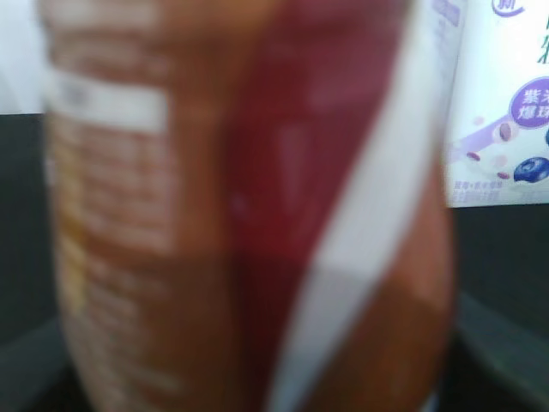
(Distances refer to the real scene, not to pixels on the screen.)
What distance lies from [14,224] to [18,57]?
0.153 meters

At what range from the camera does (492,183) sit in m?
0.168

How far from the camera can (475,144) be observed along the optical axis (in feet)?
0.522

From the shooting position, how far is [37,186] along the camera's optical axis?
20.0 cm

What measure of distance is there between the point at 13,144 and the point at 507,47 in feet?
0.798

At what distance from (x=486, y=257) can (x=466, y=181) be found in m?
0.033

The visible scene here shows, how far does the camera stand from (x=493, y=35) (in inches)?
5.42

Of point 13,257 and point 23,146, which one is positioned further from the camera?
point 23,146

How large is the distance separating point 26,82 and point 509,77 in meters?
0.285

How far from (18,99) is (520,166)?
0.303 metres

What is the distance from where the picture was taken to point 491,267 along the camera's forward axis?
5.66 inches

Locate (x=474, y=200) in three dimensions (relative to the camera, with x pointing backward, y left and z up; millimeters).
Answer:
(-171, -80, -4)

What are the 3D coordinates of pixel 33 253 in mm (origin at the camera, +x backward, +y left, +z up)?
(-161, 92, -24)

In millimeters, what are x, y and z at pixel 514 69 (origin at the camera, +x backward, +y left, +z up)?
(-143, -80, 41)

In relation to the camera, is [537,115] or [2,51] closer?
[537,115]

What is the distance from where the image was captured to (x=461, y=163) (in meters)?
0.164

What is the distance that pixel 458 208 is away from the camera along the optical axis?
173 mm

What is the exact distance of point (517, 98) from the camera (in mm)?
148

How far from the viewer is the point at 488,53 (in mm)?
141

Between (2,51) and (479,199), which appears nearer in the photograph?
(479,199)

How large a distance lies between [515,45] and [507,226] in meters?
0.065
